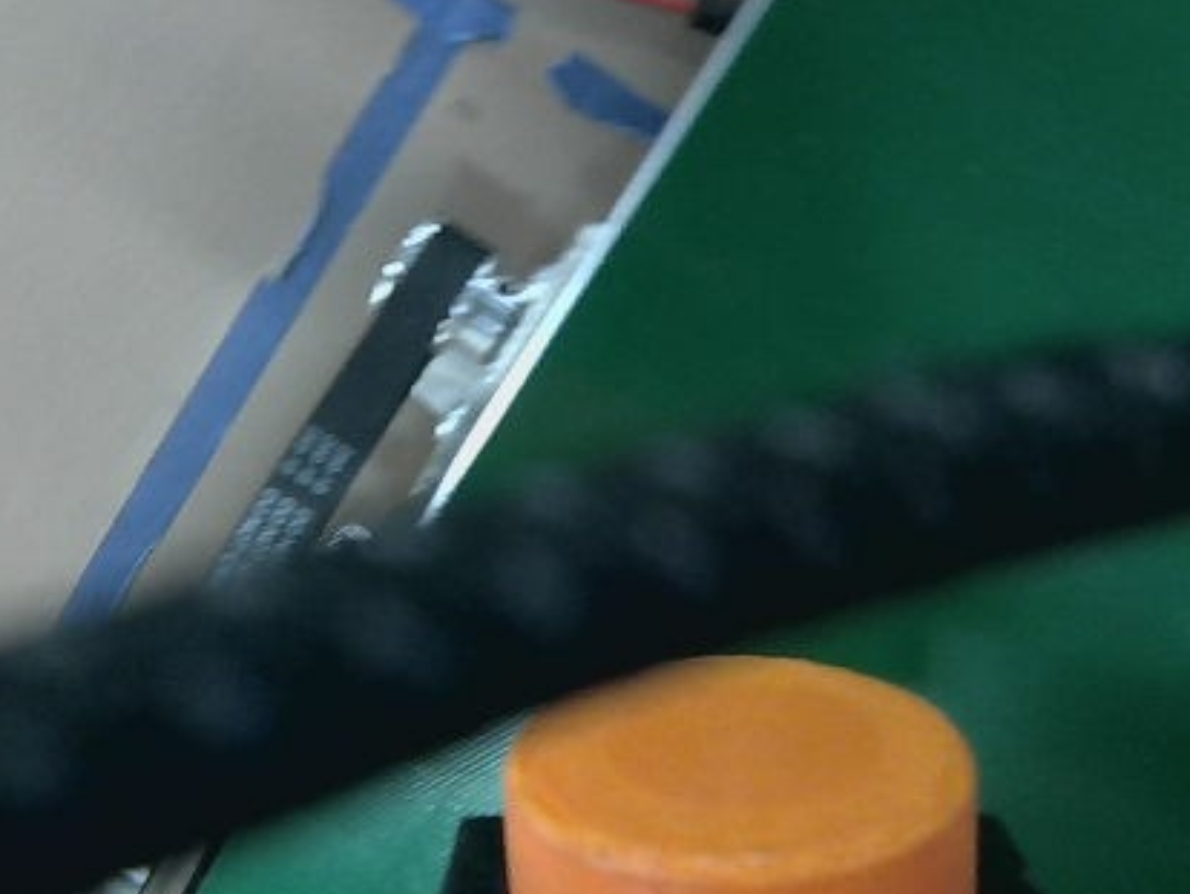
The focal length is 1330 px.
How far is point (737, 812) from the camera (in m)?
0.119
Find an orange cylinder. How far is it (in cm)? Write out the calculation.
Location: (740, 832)
Edge pixels: (510, 878), (972, 878)
Apparent span = 972 - 510 = 462 px
Physical span ≈ 4.2 cm
Depth = focal length * physical span / apparent span = 1330 * 4.2 / 462 = 12.1 cm
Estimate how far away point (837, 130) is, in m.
0.187
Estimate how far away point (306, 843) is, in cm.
20.5
